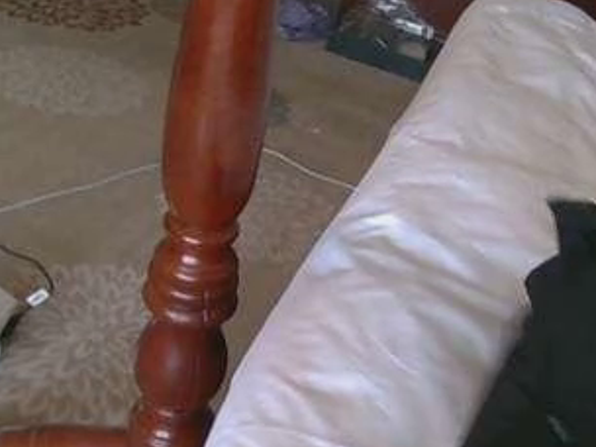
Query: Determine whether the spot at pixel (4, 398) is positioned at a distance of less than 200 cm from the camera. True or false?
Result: true
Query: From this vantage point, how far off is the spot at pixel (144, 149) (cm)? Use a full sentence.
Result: From the viewpoint of this photo, the spot at pixel (144, 149) is 208.3 cm away.
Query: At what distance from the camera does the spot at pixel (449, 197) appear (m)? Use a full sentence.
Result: The camera is separated from the spot at pixel (449, 197) by 0.805 m.
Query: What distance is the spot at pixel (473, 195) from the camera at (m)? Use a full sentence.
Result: Along the camera's viewing axis, the spot at pixel (473, 195) is 0.817 m out.
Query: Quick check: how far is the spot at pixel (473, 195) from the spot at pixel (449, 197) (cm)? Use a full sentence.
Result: The direct distance between the spot at pixel (473, 195) and the spot at pixel (449, 197) works out to 3.0 cm.
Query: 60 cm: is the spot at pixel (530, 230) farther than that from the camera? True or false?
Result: true
